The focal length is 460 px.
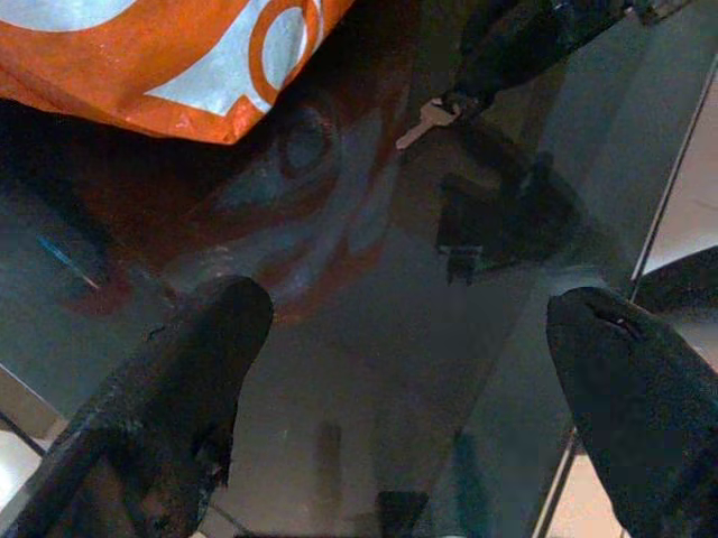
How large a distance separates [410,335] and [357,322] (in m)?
0.024

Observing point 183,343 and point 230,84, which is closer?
point 183,343

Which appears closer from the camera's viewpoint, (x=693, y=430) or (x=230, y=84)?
(x=693, y=430)

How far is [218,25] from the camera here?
0.652 ft

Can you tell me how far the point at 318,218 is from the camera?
226 millimetres

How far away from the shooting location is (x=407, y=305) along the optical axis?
7.98 inches

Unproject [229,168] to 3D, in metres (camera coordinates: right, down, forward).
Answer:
(-0.070, -0.054, 0.240)

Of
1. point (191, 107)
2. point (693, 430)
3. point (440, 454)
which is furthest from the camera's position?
point (191, 107)

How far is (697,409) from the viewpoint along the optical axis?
61 millimetres

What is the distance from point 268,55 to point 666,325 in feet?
0.696

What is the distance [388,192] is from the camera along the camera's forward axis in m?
0.228

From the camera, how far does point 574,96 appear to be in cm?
24.4

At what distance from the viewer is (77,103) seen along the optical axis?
0.205 meters

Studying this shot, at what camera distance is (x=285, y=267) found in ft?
0.703

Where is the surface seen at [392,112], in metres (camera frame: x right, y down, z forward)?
(0.017, -0.087, 0.249)

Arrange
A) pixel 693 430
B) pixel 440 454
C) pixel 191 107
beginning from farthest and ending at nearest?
pixel 191 107 → pixel 440 454 → pixel 693 430

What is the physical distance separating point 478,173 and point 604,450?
0.172 metres

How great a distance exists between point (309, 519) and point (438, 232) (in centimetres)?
13.4

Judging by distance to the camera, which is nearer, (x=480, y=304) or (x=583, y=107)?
(x=480, y=304)

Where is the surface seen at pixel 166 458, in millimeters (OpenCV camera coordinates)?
(-27, 26, 62)

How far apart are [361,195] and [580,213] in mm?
107

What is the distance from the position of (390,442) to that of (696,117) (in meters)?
0.233

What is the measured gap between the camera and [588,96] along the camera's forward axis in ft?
0.799
